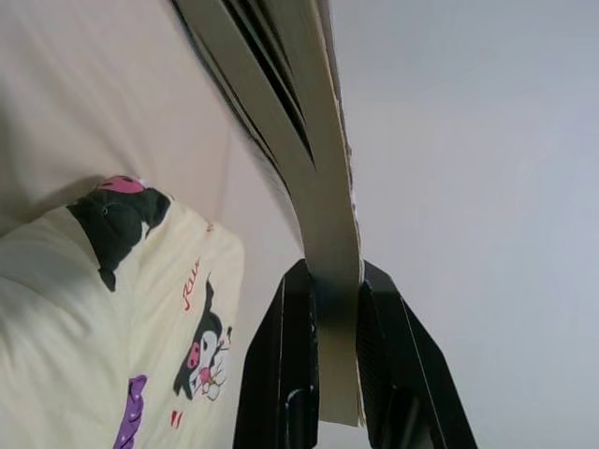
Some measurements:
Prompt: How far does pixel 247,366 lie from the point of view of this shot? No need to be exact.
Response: 0.07 m

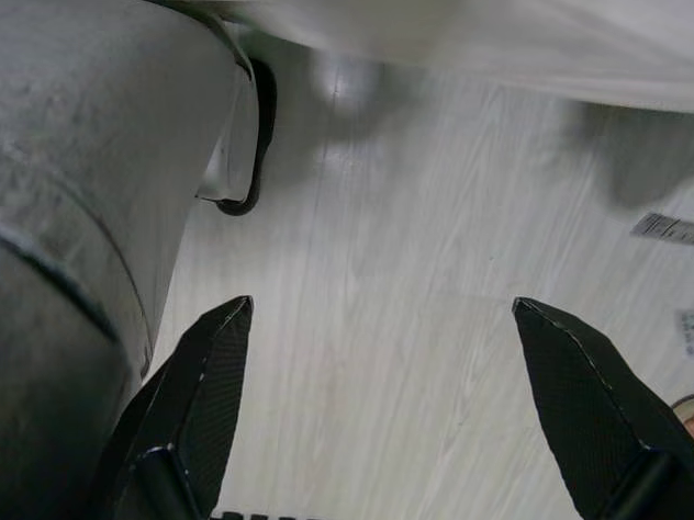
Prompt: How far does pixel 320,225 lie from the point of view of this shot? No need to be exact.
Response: 0.55 m

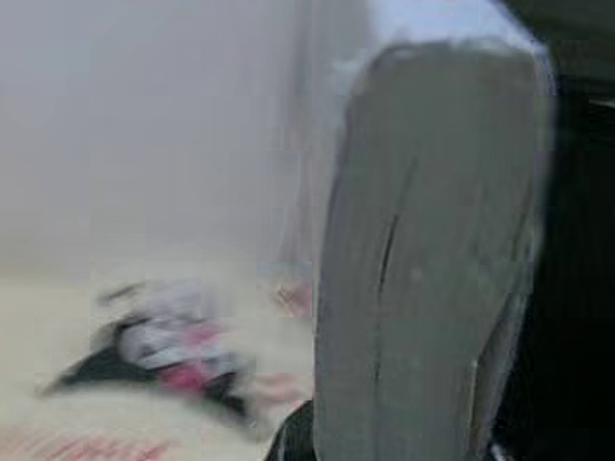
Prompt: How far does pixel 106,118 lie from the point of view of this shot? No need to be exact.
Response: 0.87 m

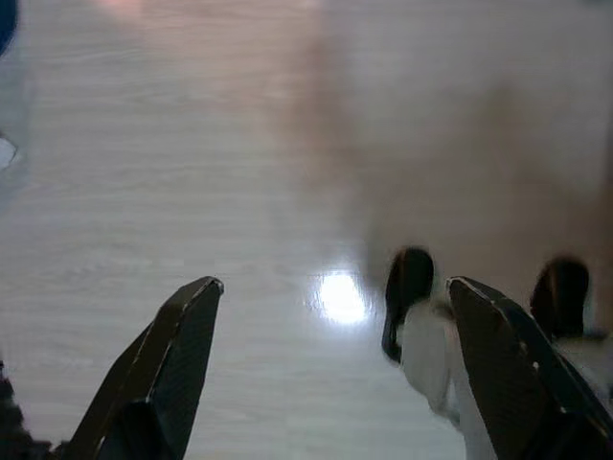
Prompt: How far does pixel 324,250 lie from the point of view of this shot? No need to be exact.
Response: 0.65 m

